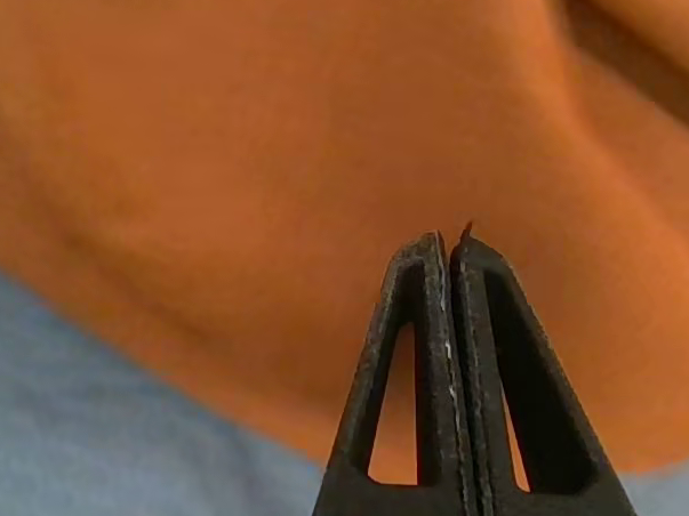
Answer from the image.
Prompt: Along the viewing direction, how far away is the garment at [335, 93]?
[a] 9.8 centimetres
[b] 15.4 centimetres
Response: b

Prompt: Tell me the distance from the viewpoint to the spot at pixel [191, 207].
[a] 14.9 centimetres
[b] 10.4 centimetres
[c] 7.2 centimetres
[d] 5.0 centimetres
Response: a

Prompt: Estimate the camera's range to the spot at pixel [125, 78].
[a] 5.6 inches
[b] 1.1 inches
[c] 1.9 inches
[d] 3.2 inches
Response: a

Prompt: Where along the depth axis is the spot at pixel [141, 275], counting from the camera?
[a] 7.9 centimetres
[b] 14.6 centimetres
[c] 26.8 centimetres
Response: b

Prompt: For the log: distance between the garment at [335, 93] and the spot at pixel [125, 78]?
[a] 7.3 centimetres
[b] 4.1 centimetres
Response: b

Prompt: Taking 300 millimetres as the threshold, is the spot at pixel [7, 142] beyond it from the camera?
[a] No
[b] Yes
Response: a

